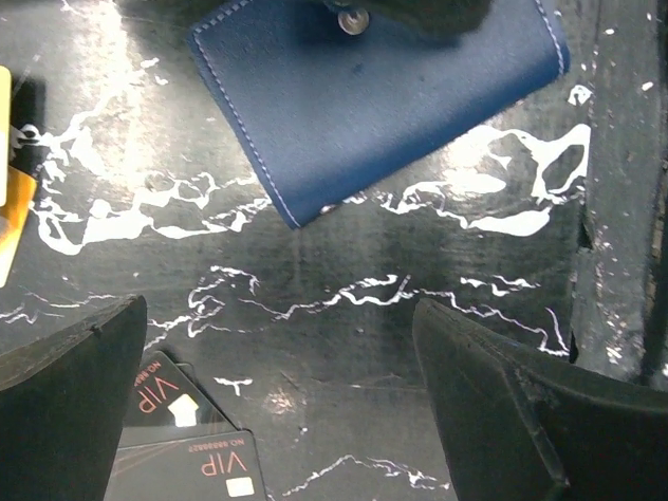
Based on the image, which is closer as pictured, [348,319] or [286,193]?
[286,193]

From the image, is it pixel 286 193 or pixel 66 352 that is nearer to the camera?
pixel 66 352

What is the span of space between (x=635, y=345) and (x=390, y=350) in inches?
3.75

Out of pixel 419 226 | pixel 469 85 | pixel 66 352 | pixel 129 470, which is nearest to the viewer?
pixel 66 352

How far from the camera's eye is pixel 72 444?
9.4cm

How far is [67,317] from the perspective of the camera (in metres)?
0.190

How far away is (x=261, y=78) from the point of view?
0.501 feet

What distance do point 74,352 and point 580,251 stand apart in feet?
0.583

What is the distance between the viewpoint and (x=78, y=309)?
0.189m

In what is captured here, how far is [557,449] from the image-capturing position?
7.6 centimetres

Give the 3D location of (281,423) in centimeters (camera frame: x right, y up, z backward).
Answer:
(-2.3, -7.4, -19.4)

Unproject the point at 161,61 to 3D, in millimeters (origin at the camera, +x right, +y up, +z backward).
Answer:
(-67, 73, -170)

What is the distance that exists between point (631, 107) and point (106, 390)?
0.194 meters

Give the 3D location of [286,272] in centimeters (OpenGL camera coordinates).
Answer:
(-1.9, -0.9, -18.2)

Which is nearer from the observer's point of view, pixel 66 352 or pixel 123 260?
pixel 66 352

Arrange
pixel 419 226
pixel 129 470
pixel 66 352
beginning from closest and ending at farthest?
pixel 66 352 < pixel 419 226 < pixel 129 470

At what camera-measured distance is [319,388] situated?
0.624 ft

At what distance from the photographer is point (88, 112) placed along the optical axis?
0.174 meters

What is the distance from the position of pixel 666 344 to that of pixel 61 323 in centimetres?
24.6

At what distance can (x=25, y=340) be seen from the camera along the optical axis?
193mm

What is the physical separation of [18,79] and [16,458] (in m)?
0.163

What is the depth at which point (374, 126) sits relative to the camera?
0.156m

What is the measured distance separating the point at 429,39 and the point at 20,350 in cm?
14.6
